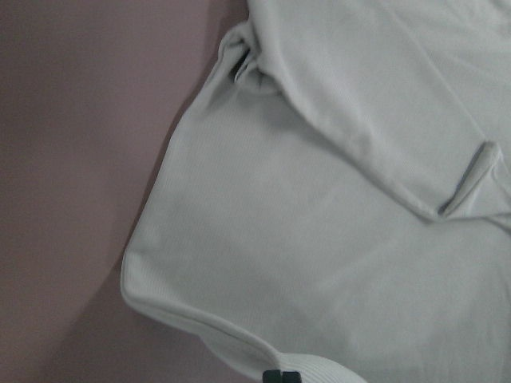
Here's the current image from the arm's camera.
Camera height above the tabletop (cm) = 31.3
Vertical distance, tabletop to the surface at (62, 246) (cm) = 0.0
